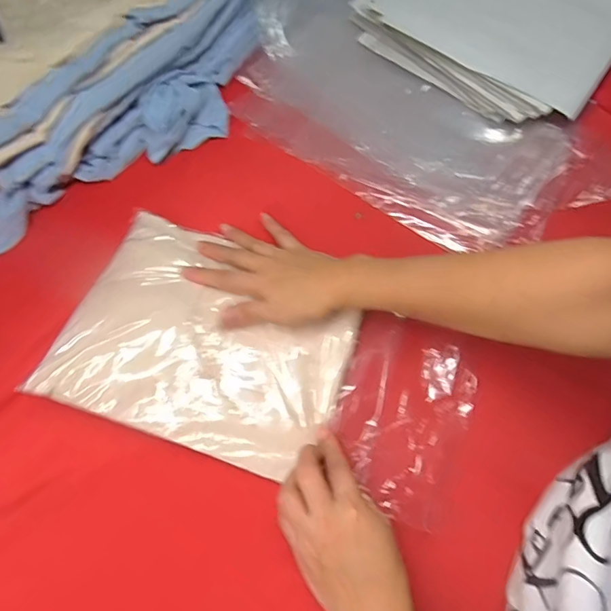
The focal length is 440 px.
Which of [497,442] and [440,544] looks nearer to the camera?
[440,544]

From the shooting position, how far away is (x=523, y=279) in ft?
1.021

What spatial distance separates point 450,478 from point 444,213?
265mm

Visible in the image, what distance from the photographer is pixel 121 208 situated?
52.5cm

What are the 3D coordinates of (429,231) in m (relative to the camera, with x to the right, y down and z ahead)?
(0.131, -0.079, 0.466)

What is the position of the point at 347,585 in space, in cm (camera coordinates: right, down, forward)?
(2.9, 19.7, 30.9)

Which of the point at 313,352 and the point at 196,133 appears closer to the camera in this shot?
the point at 313,352

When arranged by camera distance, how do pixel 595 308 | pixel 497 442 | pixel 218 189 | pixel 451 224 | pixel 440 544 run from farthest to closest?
1. pixel 218 189
2. pixel 451 224
3. pixel 497 442
4. pixel 440 544
5. pixel 595 308

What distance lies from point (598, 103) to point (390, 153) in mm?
249

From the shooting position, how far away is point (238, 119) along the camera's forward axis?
21.09 inches

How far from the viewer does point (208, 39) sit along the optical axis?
54.1 cm

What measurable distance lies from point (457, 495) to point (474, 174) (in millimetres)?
332

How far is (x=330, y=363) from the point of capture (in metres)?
0.410

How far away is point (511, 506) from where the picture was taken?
351 mm

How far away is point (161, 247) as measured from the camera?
1.464 feet

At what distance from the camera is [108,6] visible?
19.03 inches

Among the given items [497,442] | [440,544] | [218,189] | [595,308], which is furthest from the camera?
[218,189]

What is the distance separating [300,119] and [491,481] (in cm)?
43.5

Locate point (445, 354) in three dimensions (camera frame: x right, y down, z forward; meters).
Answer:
(0.130, 0.045, 0.408)

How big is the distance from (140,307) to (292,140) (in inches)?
10.55

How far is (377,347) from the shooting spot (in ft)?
1.367

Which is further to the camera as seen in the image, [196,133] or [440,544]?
[196,133]

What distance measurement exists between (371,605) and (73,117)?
52.9 cm
